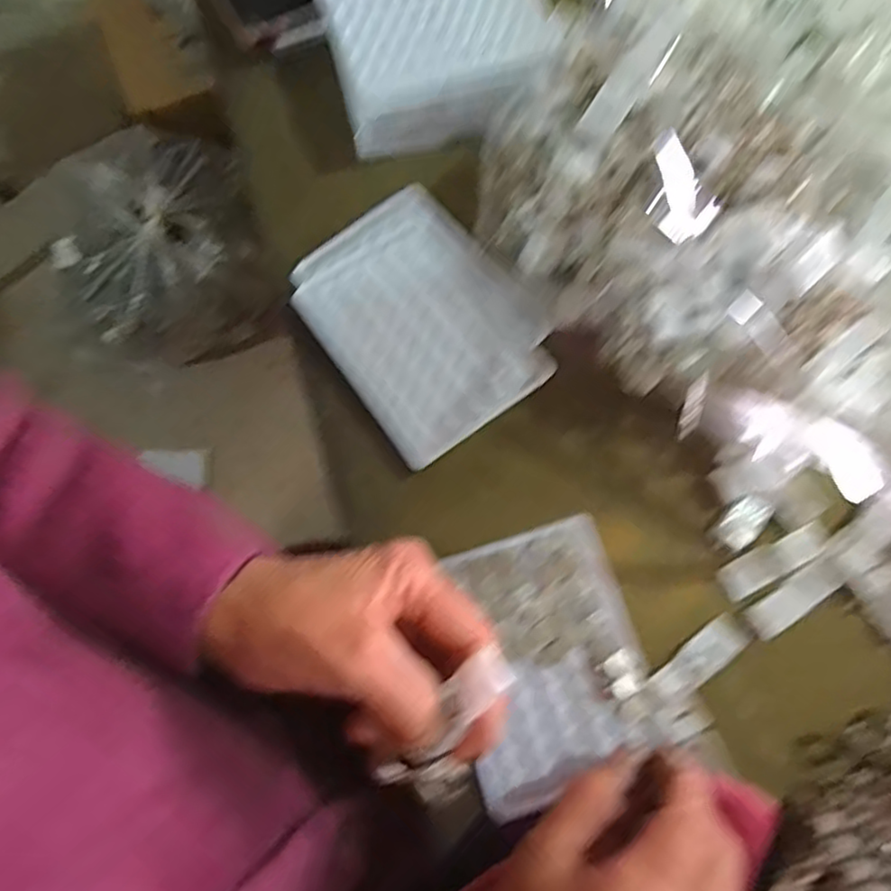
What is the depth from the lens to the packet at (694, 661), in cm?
35.7
